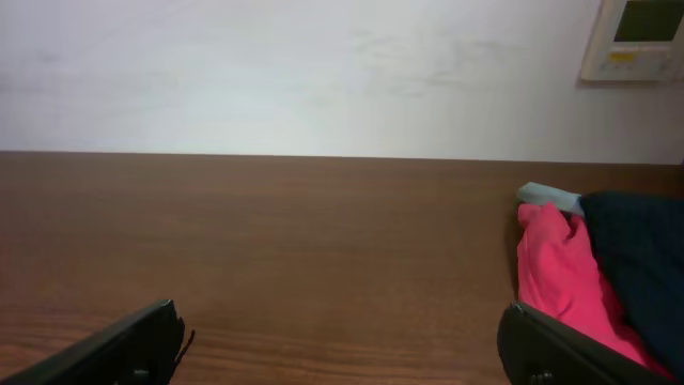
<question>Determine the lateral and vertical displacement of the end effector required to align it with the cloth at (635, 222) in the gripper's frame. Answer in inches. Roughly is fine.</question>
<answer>Right by 11 inches; down by 4 inches</answer>
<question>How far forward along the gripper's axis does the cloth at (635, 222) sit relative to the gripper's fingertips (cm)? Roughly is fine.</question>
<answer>23 centimeters</answer>
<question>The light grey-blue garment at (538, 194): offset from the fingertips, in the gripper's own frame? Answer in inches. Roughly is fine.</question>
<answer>Right by 10 inches; down by 4 inches; forward by 13 inches</answer>
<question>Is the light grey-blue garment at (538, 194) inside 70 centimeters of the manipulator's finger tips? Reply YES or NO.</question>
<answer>YES</answer>
